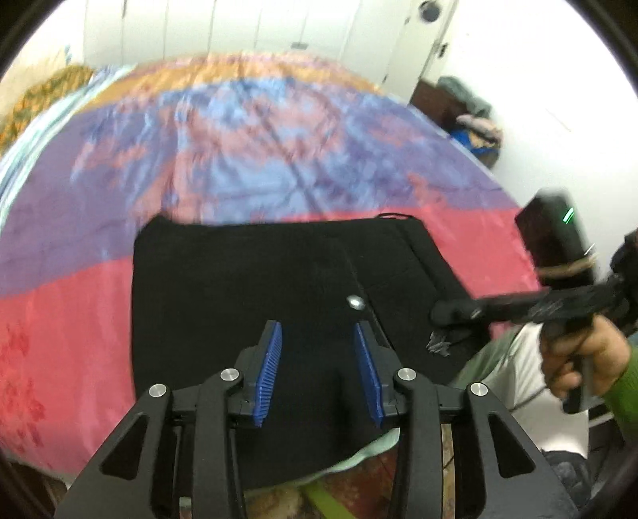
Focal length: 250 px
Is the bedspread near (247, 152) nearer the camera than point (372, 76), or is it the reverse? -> The bedspread near (247, 152) is nearer.
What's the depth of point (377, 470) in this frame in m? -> Close to 0.502 meters.
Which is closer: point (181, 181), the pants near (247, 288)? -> the pants near (247, 288)
